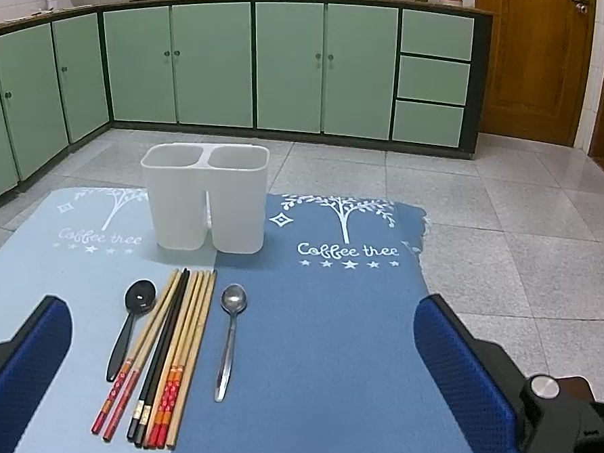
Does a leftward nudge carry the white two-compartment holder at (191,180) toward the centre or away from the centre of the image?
Away from the centre.
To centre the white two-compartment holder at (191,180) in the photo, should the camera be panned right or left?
Left.
